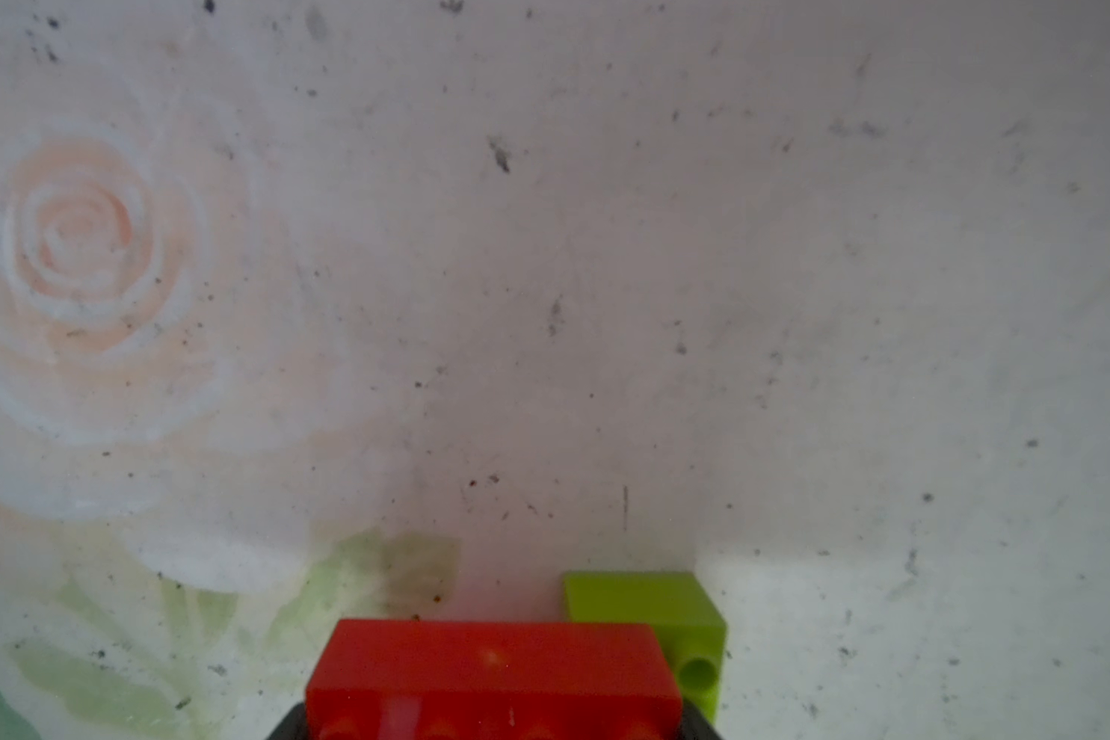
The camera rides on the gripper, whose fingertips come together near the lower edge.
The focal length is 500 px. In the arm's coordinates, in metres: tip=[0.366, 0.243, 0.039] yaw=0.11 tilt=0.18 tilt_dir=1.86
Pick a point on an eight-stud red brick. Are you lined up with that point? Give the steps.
Eight-stud red brick: pixel (491, 669)
Going straight down, the gripper lands at: (497, 723)
Gap right in the image ~ 0.000 m
Gap up in the image ~ 0.015 m
Image right, in the arm's axes = (cos(yaw), sin(yaw)) = (cos(0.11), sin(0.11)) = (0.994, 0.110)
Image up, in the arm's axes = (-sin(yaw), cos(yaw)) = (-0.110, 0.994)
Move = gap right * image right + gap up * image up = 0.000 * (0.994, 0.110) + 0.015 * (-0.110, 0.994) = (-0.002, 0.015) m
New position = tip + move = (0.366, 0.243) + (-0.002, 0.015) = (0.364, 0.258) m
Distance to move = sqrt((-0.002)**2 + 0.015**2) = 0.015 m
Lined up (within 0.02 m)? 0.015 < 0.02, so yes
